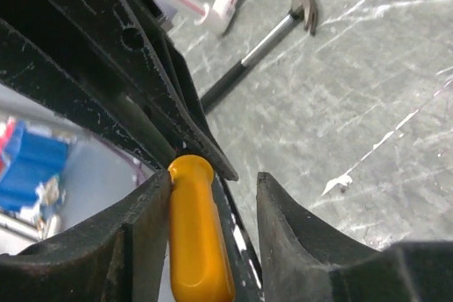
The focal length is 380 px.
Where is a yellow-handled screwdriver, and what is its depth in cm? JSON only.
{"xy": [203, 291], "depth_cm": 9.6}
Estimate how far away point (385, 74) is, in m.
0.360
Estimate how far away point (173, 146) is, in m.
0.176
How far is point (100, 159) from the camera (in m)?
0.792
